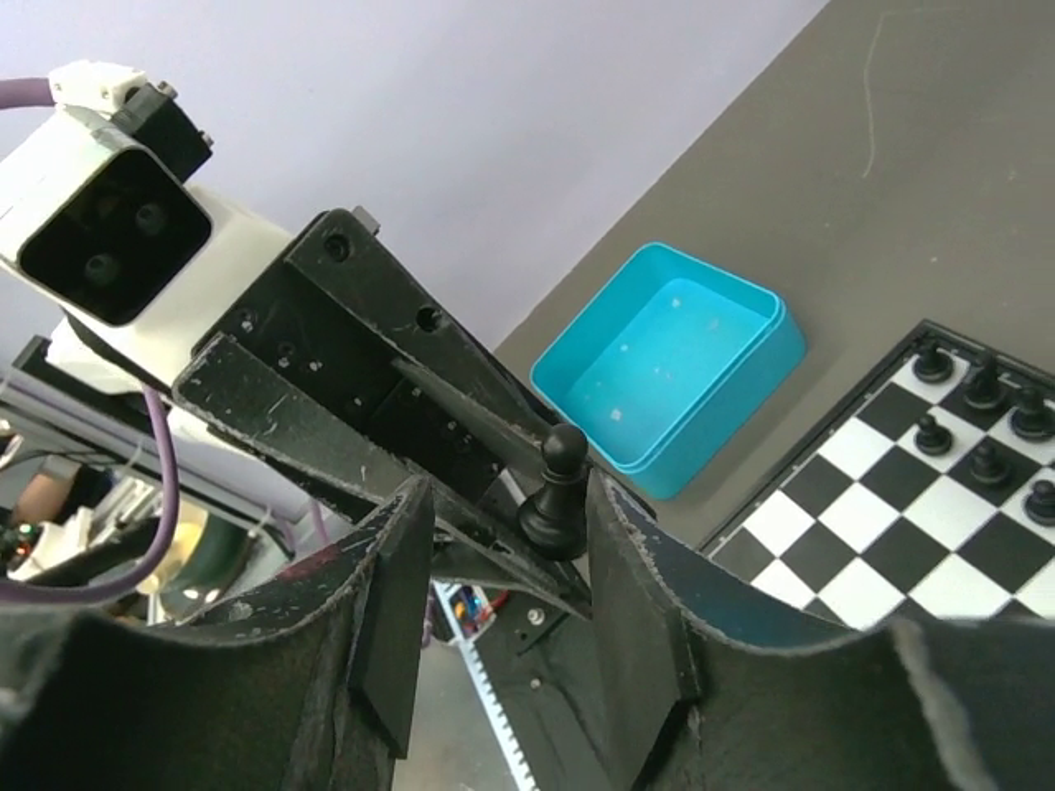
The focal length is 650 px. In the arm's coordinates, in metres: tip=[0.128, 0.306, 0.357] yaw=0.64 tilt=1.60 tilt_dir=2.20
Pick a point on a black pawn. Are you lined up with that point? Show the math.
Black pawn: pixel (1034, 419)
Where the gripper would land if it went straight down: (540, 511)
Offset right in the image: about 0.151 m
Offset up in the image: about 0.151 m
Image right, in the arm's axes = (cos(yaw), sin(yaw)) = (cos(0.64), sin(0.64)) = (0.802, 0.597)
Image up, in the arm's axes = (-sin(yaw), cos(yaw)) = (-0.597, 0.802)
Move = offset right * image right + offset up * image up = 0.151 * (0.802, 0.597) + 0.151 * (-0.597, 0.802) = (0.031, 0.211) m
Goal = tip + move = (0.128, 0.306) + (0.031, 0.211) = (0.159, 0.517) m
Length of the move = sqrt(0.031^2 + 0.211^2) = 0.213 m
Lined up (within 0.02 m)? 0.213 >= 0.02, so no
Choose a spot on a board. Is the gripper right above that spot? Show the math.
Board: pixel (866, 531)
Where the gripper would land if it went straight down: (540, 511)
Offset right in the image: about 0.043 m
Offset up in the image: about 0.124 m (measured parallel to the ground, though from here the point appears below the landing spot)
Image right, in the arm's axes = (cos(yaw), sin(yaw)) = (cos(0.64), sin(0.64)) = (0.802, 0.597)
Image up, in the arm's axes = (-sin(yaw), cos(yaw)) = (-0.597, 0.802)
Move = offset right * image right + offset up * image up = 0.043 * (0.802, 0.597) + 0.124 * (-0.597, 0.802) = (-0.040, 0.125) m
Goal = tip + move = (0.128, 0.306) + (-0.040, 0.125) = (0.088, 0.431) m
Length of the move = sqrt((-0.040)^2 + 0.125^2) = 0.131 m
Lined up (within 0.02 m)? 0.131 >= 0.02, so no
